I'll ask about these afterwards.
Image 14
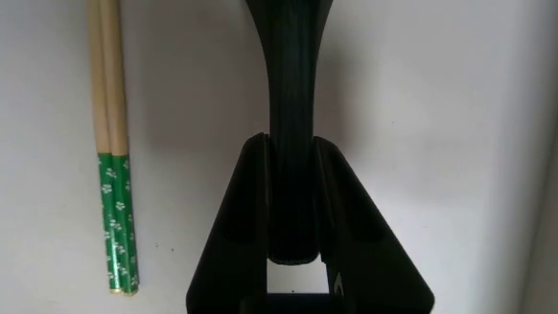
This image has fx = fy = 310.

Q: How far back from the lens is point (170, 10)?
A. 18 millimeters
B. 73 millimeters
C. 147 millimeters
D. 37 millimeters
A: C.
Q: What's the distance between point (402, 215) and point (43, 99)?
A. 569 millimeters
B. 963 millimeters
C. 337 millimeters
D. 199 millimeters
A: D.
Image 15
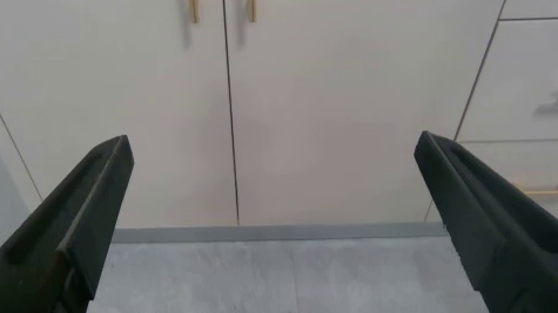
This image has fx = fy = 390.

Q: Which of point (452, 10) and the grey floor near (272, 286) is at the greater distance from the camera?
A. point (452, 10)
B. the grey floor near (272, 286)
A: B.
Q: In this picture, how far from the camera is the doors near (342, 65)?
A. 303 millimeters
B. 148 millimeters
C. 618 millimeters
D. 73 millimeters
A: C.
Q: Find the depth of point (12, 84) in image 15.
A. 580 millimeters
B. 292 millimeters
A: A.
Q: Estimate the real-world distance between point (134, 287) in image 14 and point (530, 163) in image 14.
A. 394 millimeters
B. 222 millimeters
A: B.
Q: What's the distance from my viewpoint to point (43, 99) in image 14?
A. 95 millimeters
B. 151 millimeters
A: B.
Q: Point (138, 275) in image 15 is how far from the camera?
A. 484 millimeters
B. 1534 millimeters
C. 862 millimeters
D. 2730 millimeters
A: C.
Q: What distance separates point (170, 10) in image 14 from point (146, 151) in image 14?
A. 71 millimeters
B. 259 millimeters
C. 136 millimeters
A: A.
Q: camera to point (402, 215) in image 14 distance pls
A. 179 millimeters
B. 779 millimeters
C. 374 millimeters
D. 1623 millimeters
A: A.
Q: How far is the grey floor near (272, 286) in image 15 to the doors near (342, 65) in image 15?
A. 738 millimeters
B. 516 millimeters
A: B.
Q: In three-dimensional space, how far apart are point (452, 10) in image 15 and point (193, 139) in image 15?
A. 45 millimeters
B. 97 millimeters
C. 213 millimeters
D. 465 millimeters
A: D.
